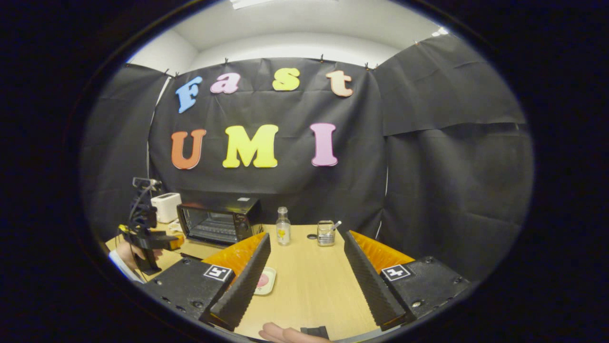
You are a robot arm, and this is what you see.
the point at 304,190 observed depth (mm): 961
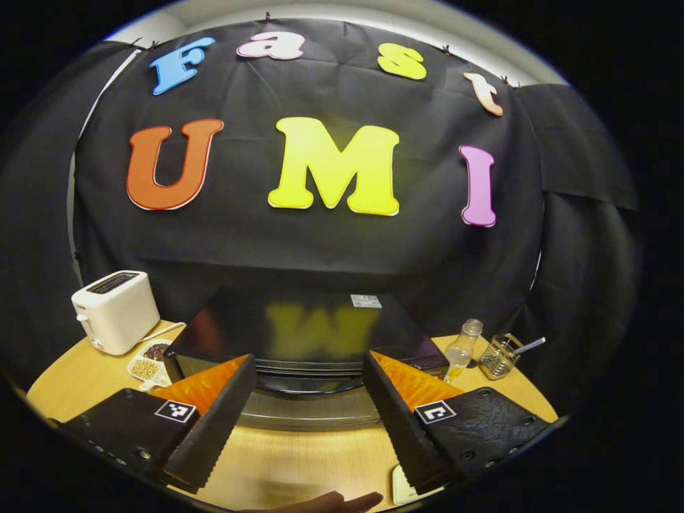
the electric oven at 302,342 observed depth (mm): 226
